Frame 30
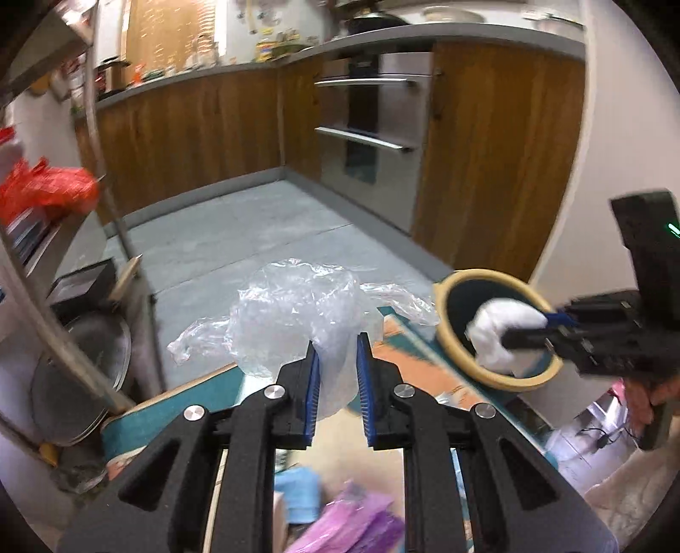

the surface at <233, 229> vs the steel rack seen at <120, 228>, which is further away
It would be the surface at <233, 229>.

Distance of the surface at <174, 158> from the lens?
Close to 1.119 m.

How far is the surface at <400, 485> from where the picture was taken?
Depth: 0.217 m.

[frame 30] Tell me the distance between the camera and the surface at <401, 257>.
I'd say 0.938 m.

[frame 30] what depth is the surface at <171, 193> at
Somewhere near 1.223 m.

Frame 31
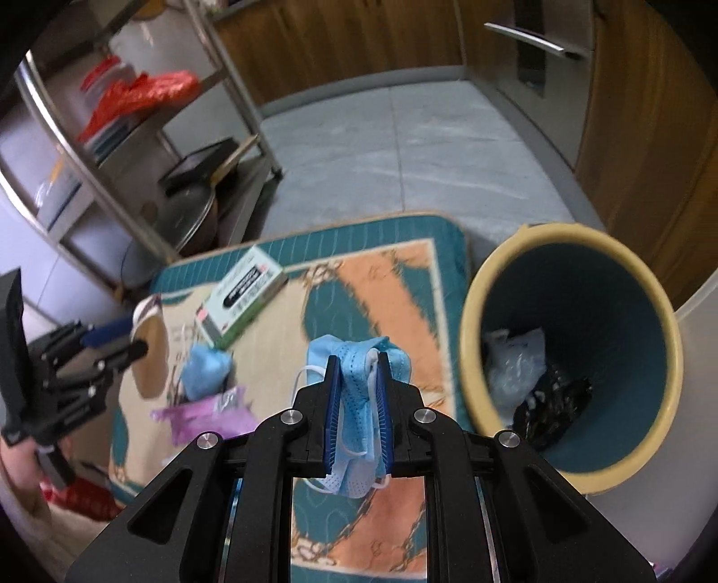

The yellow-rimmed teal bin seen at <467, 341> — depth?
Estimated at 0.202 m.

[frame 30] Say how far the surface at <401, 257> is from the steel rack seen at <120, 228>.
Roughly 0.950 m.

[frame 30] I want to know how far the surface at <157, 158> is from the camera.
It's 1.055 m away.

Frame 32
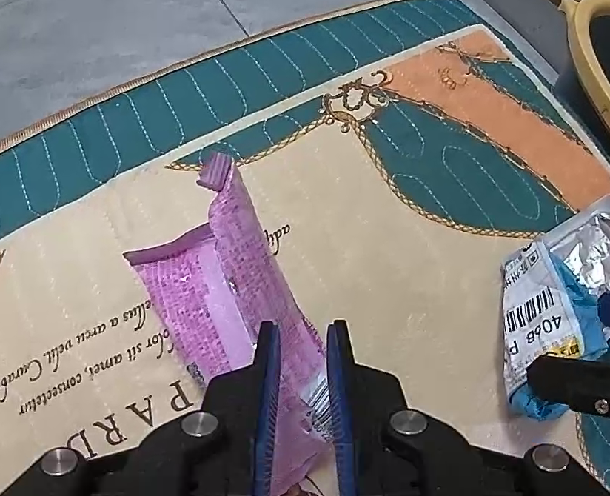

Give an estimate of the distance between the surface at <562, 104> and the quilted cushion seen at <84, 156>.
Approximately 0.304 m.

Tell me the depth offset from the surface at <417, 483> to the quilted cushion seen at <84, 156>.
Roughly 0.150 m farther from the camera.

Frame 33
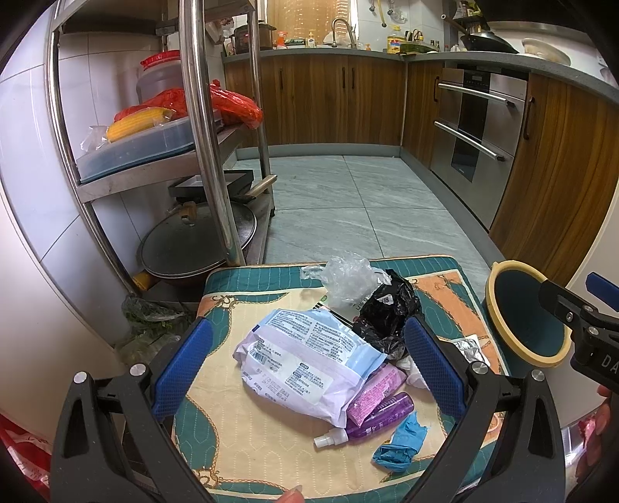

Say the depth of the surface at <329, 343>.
0.260 m from the camera.

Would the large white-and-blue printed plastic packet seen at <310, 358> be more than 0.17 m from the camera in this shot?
Yes

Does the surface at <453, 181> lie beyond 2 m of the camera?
No

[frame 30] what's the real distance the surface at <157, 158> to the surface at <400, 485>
About 1.603 m apart.

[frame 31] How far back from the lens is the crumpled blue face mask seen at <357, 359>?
Approximately 0.126 m.

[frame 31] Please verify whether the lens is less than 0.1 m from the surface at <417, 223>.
No

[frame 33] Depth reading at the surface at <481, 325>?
That's 0.317 m.

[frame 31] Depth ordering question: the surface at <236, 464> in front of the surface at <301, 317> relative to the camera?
Yes

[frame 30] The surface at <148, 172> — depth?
Roughly 1.069 m from the viewpoint.

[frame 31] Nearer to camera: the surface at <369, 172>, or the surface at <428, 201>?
Closer: the surface at <428, 201>

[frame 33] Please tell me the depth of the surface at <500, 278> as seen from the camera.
0.385 m, roughly.

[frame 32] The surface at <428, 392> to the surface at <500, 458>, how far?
roughly 0.122 m

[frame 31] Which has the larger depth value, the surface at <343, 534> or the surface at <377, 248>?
The more distant is the surface at <377, 248>.

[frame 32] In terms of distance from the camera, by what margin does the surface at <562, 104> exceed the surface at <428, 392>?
Close to 0.076 m.

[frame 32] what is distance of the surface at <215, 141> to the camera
0.231 m.

